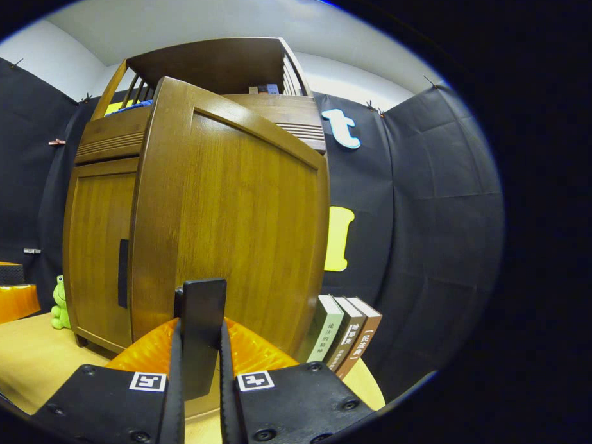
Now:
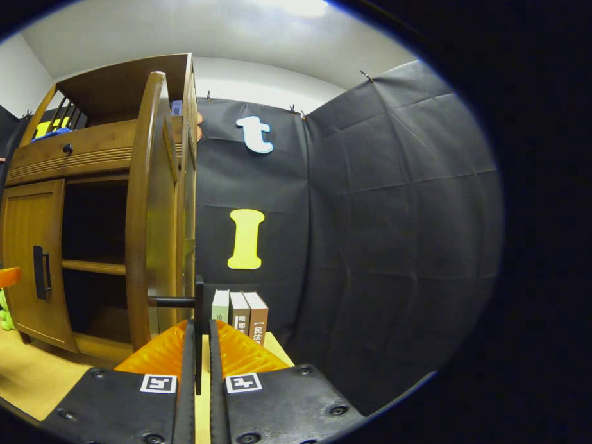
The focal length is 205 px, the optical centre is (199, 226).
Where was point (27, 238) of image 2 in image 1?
[105, 224]
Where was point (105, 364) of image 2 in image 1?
hidden
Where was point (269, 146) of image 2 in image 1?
[356, 142]
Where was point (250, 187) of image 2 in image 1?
[340, 183]
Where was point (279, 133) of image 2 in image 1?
[362, 128]
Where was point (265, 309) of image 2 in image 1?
[378, 317]
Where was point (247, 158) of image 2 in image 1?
[337, 153]
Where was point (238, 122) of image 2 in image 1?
[324, 114]
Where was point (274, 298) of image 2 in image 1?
hidden
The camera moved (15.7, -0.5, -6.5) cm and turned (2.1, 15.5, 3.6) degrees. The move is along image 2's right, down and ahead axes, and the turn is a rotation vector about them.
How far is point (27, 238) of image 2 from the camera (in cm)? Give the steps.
In image 1: (105, 224)
Lens distortion: too large to triangulate
Estimated depth ≈ 39.5 cm
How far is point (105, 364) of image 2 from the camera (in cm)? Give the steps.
In image 1: hidden, so can't triangulate
Estimated depth ≈ 43.4 cm
